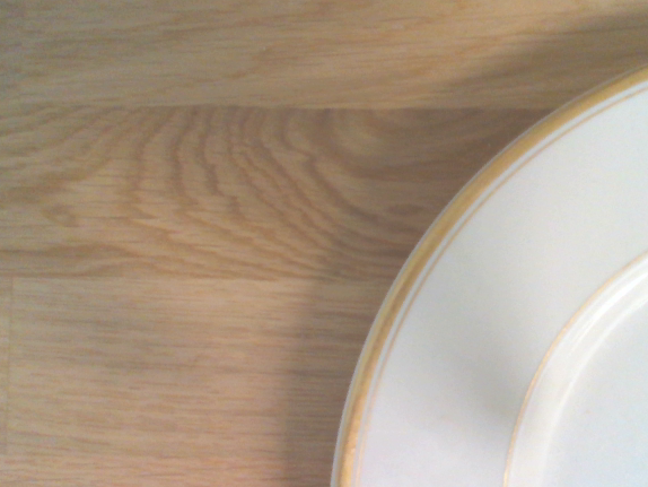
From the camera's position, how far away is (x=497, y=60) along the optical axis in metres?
0.197

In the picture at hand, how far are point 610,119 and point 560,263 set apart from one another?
3.8 cm

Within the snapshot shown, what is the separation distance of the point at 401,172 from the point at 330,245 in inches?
1.16

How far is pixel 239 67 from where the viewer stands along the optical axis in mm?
201

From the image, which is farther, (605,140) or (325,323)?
(325,323)

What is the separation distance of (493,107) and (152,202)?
0.334 feet

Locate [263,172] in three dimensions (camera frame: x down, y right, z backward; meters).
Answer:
(-0.021, -0.017, -0.198)

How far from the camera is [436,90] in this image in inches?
7.76

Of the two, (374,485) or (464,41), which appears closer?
(374,485)

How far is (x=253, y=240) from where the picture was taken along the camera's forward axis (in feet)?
0.647

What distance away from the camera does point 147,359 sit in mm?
197

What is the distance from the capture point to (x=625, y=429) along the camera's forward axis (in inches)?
6.99

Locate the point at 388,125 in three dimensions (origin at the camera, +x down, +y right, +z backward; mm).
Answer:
(-34, 19, -197)

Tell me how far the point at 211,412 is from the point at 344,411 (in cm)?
4.4

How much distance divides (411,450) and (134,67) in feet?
0.433

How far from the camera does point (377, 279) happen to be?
195 mm

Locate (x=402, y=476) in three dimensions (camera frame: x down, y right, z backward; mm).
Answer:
(57, 19, -170)

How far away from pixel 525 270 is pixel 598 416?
4.3 cm

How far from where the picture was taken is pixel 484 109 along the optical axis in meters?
0.196

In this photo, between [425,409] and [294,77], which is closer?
[425,409]

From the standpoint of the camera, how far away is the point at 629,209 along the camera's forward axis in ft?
0.565
